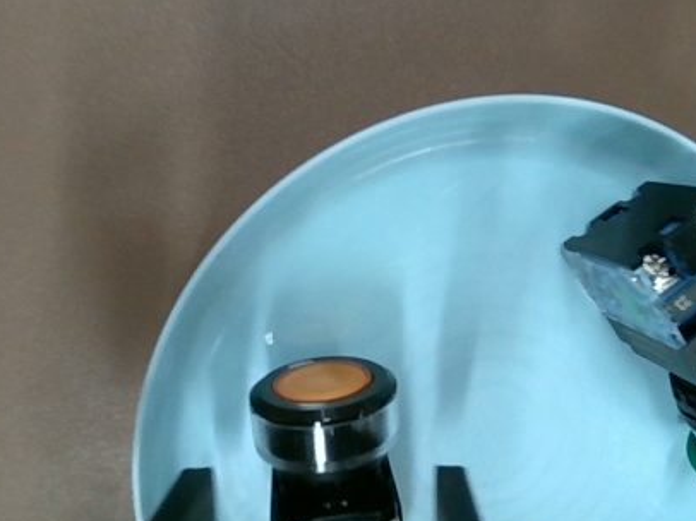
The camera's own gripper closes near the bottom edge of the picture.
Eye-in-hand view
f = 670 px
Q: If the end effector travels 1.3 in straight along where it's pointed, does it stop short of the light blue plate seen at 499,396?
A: No.
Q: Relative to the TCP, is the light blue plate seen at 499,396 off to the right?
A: Yes.
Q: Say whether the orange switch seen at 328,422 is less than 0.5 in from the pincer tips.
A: No.
